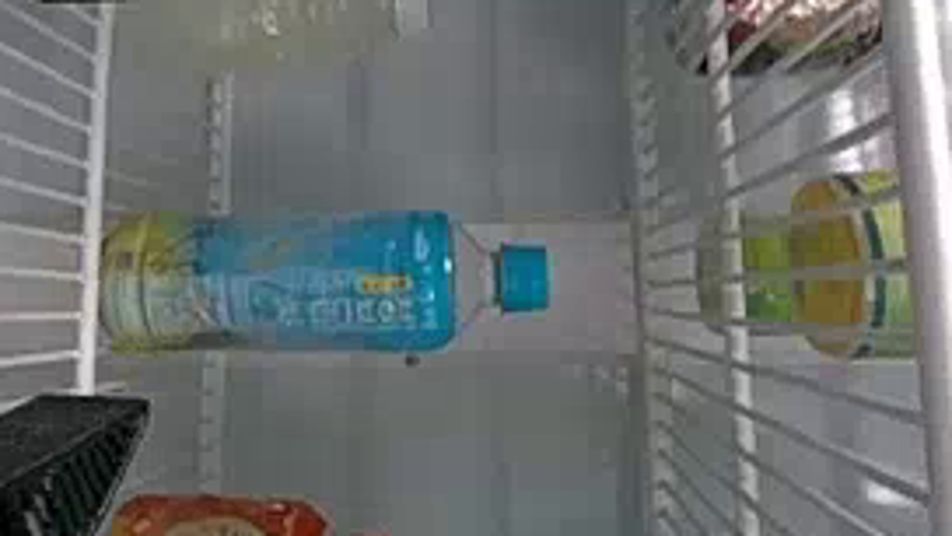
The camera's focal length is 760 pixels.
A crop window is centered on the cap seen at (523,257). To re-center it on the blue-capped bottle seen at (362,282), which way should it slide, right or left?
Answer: Left
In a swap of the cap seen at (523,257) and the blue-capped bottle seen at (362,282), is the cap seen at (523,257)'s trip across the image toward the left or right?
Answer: Left
